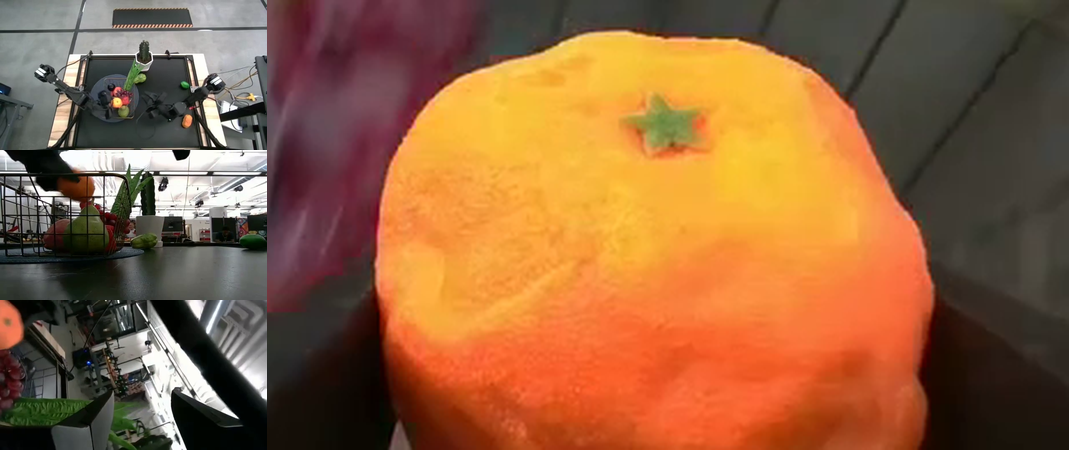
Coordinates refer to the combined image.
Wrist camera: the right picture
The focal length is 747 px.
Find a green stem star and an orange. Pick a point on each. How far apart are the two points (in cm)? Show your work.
Green stem star: at (668, 124), depth: about 8.4 cm
Orange: at (656, 288), depth: about 7.1 cm
Difference in the image plane: about 1.6 cm
Depth difference = 8.4 - 7.1 = 1.3 cm
Straight-line distance = sqrt(difference in the image plane^2 + depth difference^2) = sqrt(1.6^2 + 1.3^2) = 2.1 cm
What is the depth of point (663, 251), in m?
0.073
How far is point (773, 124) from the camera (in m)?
0.083
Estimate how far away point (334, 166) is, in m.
0.191
